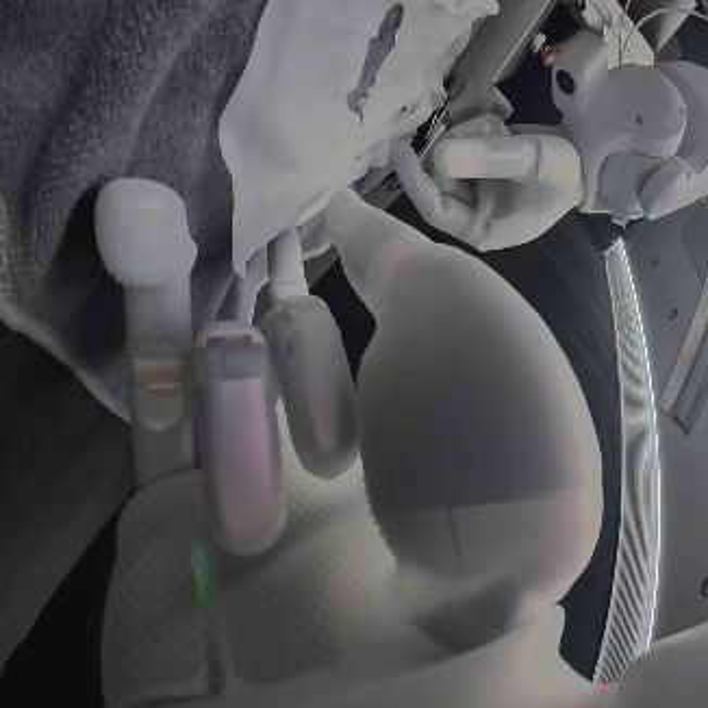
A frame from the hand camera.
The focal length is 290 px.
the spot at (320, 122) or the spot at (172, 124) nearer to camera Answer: the spot at (172, 124)
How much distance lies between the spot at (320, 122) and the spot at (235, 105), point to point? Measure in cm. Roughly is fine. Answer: 5cm
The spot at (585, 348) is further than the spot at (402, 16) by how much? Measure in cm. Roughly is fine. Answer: 117cm
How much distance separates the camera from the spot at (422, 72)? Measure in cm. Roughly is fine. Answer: 15cm
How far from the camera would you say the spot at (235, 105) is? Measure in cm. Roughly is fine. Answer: 7cm
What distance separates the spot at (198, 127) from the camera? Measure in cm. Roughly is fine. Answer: 6cm
